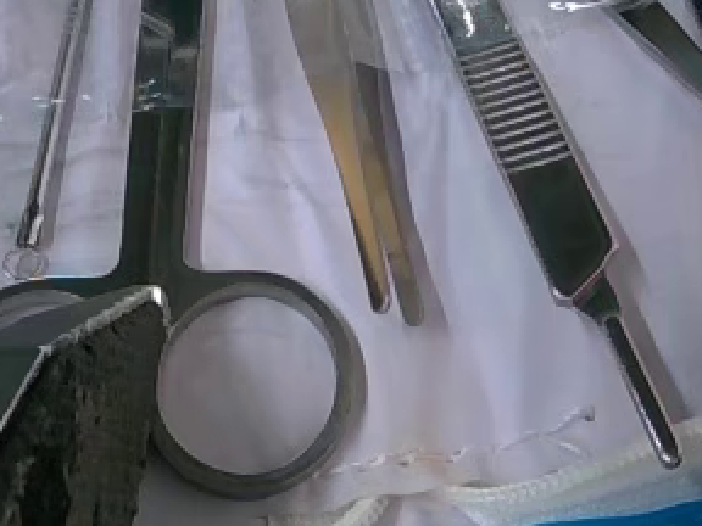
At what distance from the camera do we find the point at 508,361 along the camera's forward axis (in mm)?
103

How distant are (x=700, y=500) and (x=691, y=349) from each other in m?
0.017

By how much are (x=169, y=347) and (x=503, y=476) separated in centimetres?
3.8

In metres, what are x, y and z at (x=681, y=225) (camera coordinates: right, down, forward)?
(0.039, -0.004, 0.113)

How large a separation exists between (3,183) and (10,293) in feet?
0.057

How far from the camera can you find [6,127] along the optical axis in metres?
0.123

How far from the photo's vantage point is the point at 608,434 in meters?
0.097

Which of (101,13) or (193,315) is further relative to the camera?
(101,13)

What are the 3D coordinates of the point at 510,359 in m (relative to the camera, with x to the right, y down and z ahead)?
(0.017, 0.010, 0.103)

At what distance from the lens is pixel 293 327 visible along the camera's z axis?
107mm

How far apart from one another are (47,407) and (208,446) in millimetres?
30

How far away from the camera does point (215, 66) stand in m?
0.130

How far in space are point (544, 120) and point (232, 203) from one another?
4.2 cm

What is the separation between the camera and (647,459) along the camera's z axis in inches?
3.77

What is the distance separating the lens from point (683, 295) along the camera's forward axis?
0.107m

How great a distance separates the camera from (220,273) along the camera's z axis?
0.360 feet

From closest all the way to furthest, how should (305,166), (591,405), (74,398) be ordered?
(74,398) → (591,405) → (305,166)

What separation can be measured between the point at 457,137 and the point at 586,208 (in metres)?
0.019

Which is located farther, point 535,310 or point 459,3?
point 459,3

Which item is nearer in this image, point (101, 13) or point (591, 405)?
point (591, 405)

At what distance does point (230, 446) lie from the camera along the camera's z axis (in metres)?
0.099

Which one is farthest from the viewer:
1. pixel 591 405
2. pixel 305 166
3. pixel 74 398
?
pixel 305 166

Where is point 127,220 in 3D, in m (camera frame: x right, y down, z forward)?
(-0.026, -0.005, 0.115)
